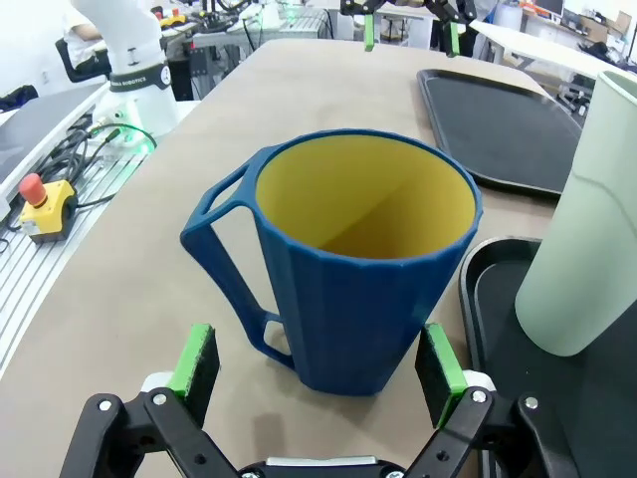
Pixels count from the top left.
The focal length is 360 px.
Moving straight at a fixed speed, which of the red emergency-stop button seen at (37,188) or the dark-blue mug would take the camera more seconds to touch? The red emergency-stop button
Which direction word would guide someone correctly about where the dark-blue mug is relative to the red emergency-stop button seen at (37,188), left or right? Right
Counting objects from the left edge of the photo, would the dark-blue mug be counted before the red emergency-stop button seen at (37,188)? No
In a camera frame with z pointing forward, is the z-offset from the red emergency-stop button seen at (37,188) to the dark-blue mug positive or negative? Negative
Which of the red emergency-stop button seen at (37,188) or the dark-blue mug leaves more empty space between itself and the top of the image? The dark-blue mug
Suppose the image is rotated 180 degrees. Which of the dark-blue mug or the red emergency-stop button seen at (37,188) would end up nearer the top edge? The dark-blue mug
